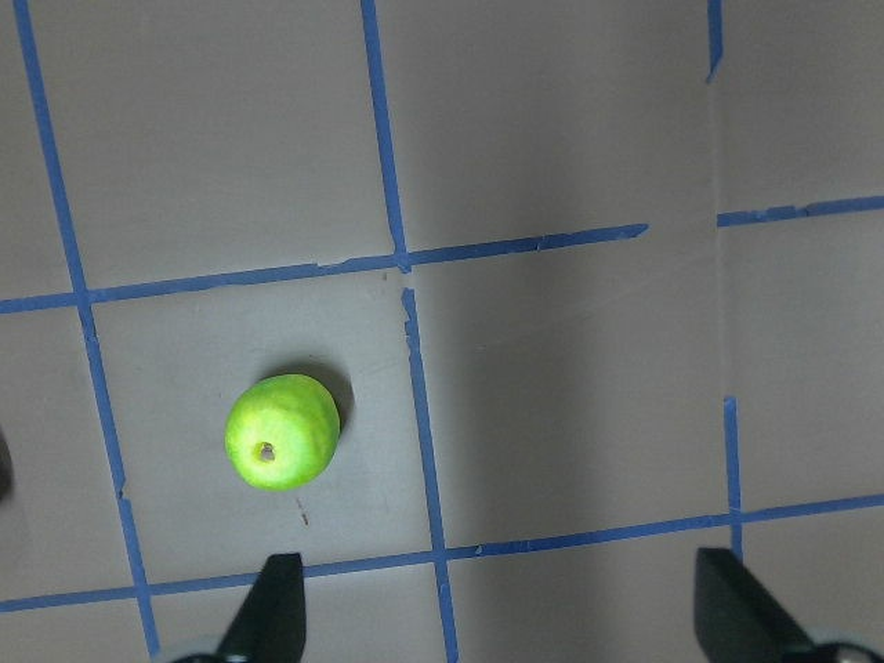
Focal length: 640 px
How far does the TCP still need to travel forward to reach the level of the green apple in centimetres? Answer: 26.8 cm
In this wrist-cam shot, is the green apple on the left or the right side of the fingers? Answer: left
